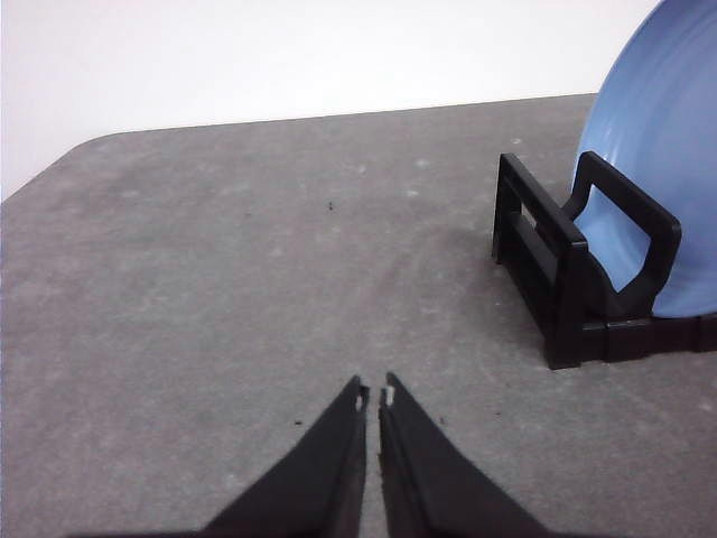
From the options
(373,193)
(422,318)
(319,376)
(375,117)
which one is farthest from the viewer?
(375,117)

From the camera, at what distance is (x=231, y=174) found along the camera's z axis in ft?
1.832

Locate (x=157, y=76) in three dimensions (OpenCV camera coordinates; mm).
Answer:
(-285, -253, 676)

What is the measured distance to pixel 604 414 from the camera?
253mm

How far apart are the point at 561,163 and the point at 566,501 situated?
37.5 centimetres

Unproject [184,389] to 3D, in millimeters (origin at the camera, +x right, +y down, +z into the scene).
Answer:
(-107, 68, 289)

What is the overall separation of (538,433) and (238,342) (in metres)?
0.183

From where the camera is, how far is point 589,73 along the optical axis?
2.217 ft

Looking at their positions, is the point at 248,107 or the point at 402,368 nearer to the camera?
the point at 402,368

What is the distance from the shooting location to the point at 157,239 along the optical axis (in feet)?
1.454

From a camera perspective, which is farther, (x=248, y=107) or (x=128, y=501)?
(x=248, y=107)

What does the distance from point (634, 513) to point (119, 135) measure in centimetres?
74.7

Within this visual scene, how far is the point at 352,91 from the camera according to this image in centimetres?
68.7

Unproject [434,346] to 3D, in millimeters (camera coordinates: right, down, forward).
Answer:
(36, 47, 303)

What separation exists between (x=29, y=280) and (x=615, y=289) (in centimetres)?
42.3

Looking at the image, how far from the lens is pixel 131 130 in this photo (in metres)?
0.711

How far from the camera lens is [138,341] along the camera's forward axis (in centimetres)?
32.9

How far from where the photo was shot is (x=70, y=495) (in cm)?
23.7

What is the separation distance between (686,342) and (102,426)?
1.041 ft

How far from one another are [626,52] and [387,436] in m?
0.346

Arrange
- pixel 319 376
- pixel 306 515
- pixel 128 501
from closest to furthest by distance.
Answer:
pixel 306 515
pixel 128 501
pixel 319 376

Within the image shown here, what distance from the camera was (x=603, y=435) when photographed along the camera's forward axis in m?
0.243

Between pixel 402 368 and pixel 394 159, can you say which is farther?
pixel 394 159
